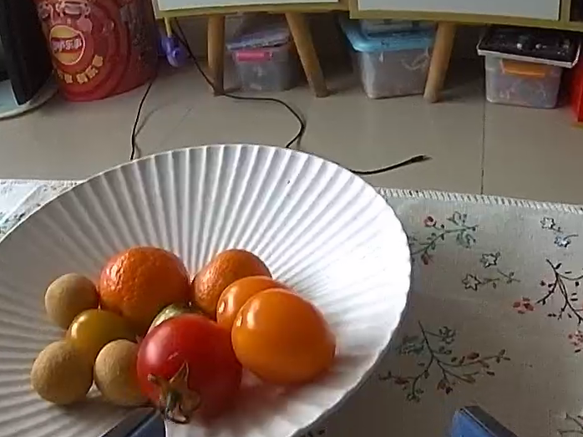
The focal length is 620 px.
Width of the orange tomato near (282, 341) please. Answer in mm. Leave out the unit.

36

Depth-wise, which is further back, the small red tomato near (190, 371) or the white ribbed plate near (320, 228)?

white ribbed plate

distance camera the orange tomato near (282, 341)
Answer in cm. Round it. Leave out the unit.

21

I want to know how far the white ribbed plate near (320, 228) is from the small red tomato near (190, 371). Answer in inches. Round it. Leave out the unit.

4

